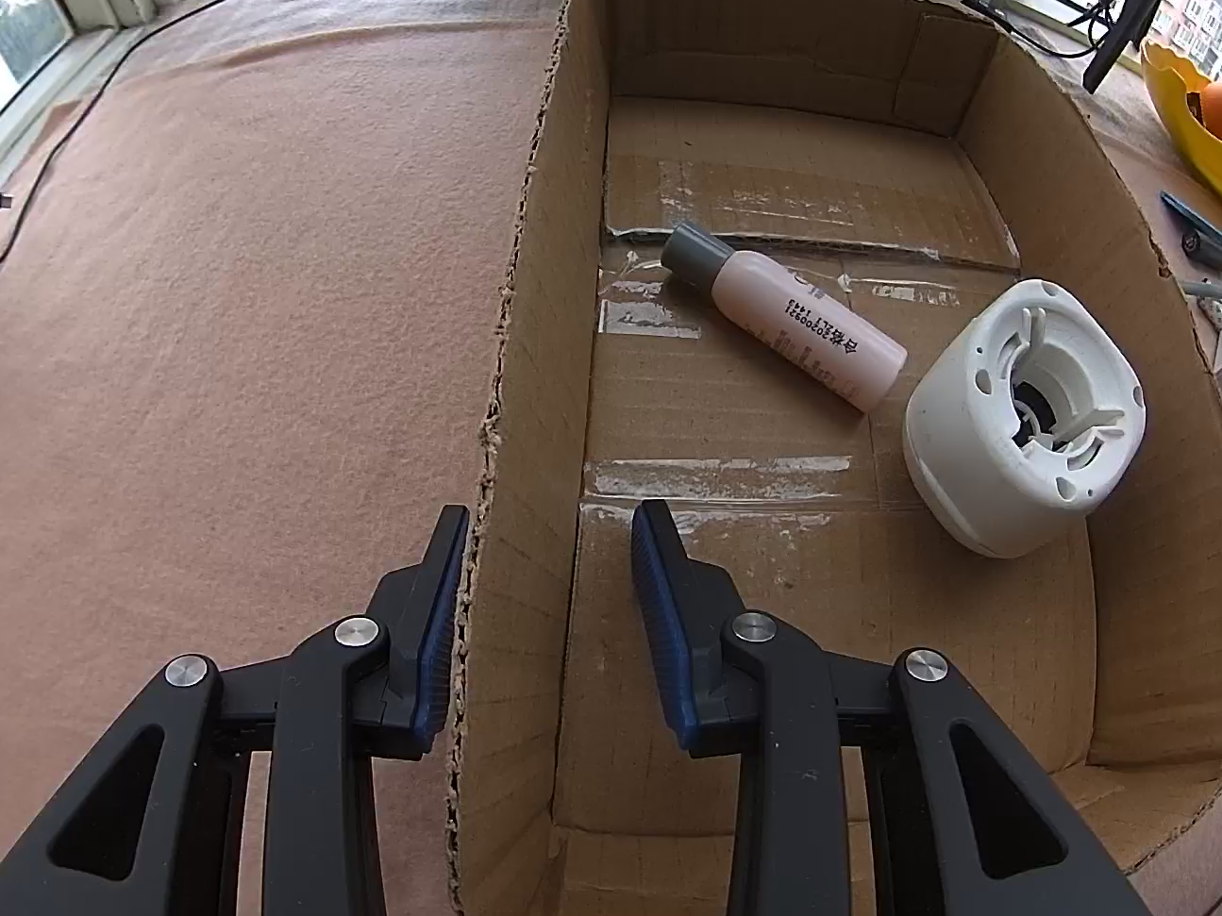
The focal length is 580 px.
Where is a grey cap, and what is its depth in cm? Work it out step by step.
Location: (694, 253)
Endpoints: (668, 239), (719, 270)
Apparent span = √((719 − 668)² + (270 − 239)²) = 60 px
Physical span ≈ 1.6 cm
Depth = focal length × physical span ÷ apparent span = 580 × 1.6 ÷ 60 = 15.5 cm
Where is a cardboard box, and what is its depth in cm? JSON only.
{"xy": [851, 129], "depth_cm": 19.7}
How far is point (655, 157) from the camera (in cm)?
18.9
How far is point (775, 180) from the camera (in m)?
0.18
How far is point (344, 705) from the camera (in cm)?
6.3
